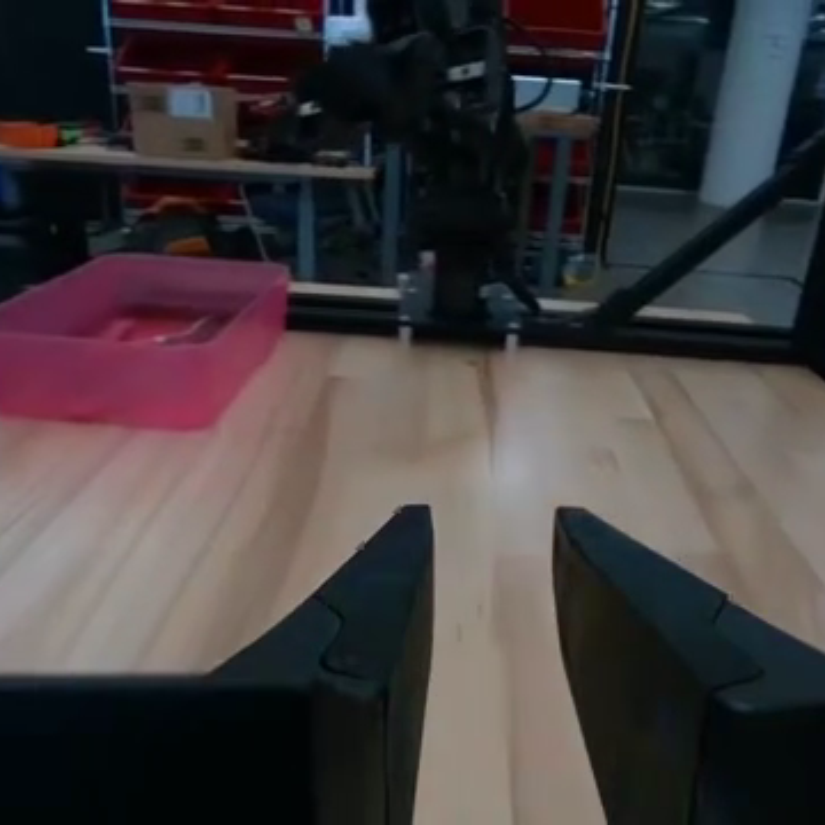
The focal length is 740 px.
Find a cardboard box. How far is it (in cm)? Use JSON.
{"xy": [186, 115], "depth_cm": 254.3}
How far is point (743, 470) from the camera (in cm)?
53.6
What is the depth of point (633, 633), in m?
0.076
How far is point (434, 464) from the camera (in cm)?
51.7
